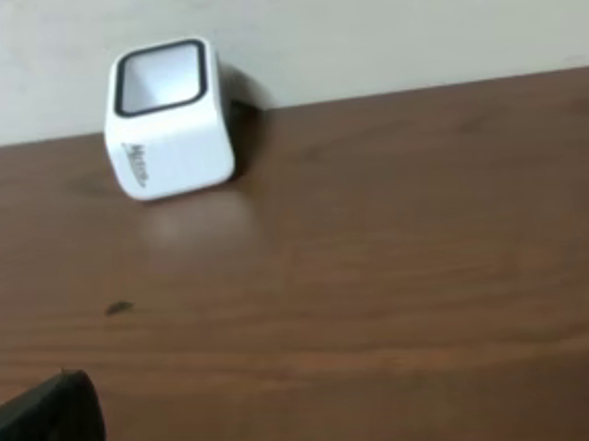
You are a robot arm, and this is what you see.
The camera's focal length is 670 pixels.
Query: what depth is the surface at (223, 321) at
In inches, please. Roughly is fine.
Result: 16 inches
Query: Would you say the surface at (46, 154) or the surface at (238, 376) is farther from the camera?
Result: The surface at (46, 154)
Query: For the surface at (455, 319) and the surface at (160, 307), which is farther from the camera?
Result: The surface at (160, 307)
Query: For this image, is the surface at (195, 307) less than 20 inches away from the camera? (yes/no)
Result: Yes
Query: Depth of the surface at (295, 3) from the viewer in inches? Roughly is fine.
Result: 23 inches
